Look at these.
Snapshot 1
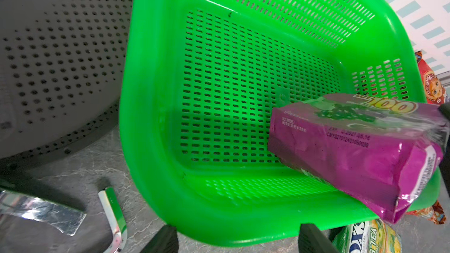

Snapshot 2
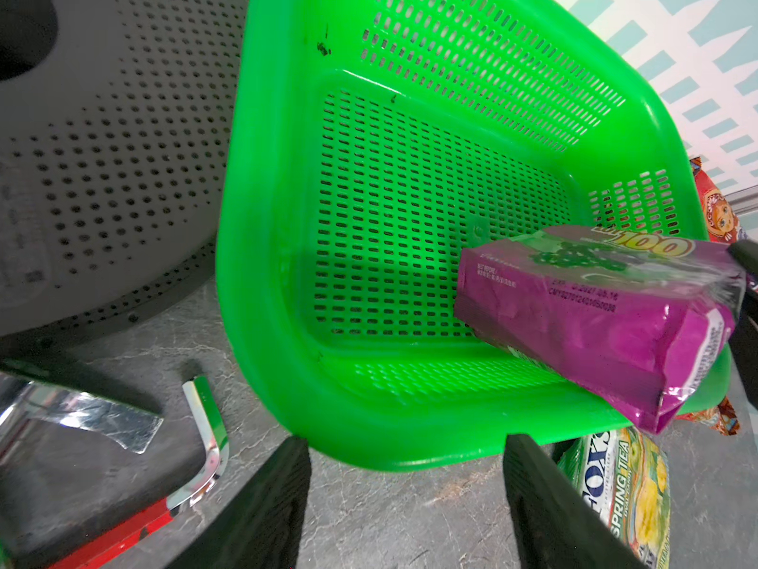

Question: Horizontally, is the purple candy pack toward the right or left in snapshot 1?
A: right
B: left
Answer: A

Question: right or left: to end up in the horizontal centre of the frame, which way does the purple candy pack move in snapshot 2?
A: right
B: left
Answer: B

